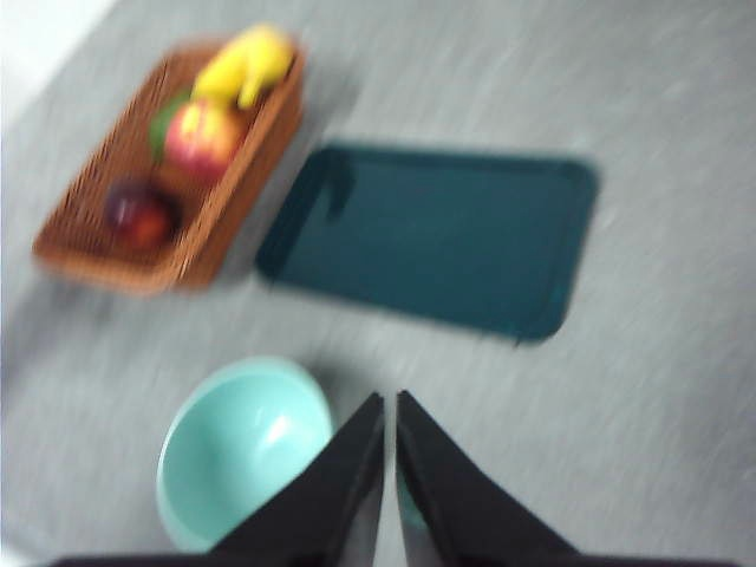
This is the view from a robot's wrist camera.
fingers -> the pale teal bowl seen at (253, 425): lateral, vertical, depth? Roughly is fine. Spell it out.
left by ten centimetres, then down by seventeen centimetres, then forward by twenty-two centimetres
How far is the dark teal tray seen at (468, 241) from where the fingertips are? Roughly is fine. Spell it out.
thirty-one centimetres
